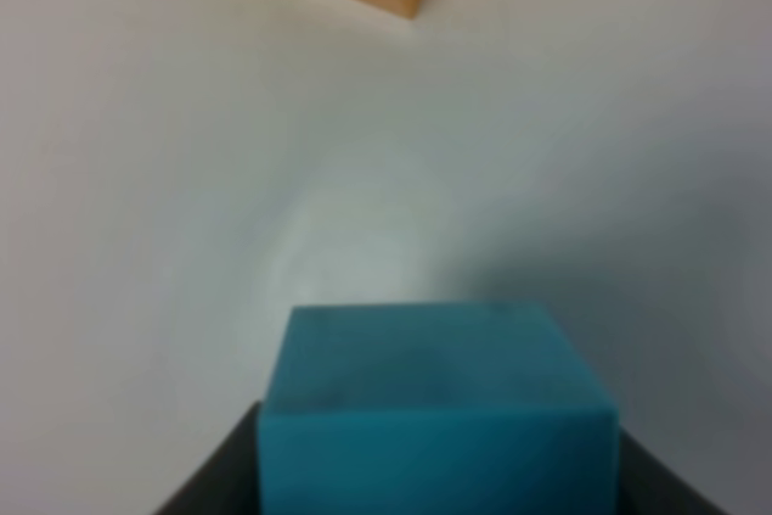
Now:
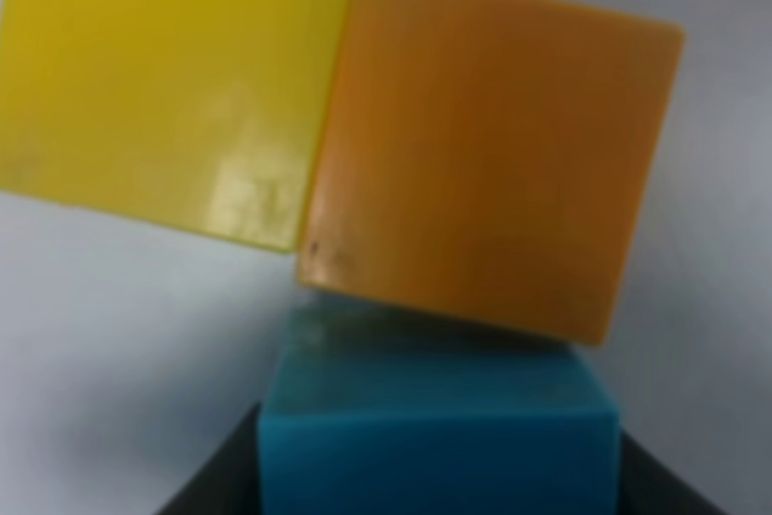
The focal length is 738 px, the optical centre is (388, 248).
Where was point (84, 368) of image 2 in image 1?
[166, 40]
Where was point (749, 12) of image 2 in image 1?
out of view
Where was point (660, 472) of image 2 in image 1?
on the gripper
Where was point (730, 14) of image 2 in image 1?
out of view
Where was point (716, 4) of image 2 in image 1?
out of view
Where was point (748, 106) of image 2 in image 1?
out of view
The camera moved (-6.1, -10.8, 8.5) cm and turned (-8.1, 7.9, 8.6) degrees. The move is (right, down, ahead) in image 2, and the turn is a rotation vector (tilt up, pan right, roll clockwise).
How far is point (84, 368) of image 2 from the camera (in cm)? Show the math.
Match in image 1: (166, 40)
Lens distortion: small
Corrected for the turn = (166, 40) rotated by (8.1, -7.9, -8.6) degrees = (-6, -45)
Disparity in y = -45 − 368 = -413 px
Pixels from centre = -45 − 248 = -293 px
Depth = (focal length × move down − pixels from centre × move ahead) / disparity = (738 × (-10.8) − (-293) × 8.5) / (-413) = (-7970.4 − (-2490.5)) / (-413) = -5479.9 / (-413) = 13.3 cm
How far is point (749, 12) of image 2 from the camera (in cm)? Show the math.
Match in image 1: out of view, so can't triangulate
Depth ≈ 12.6 cm
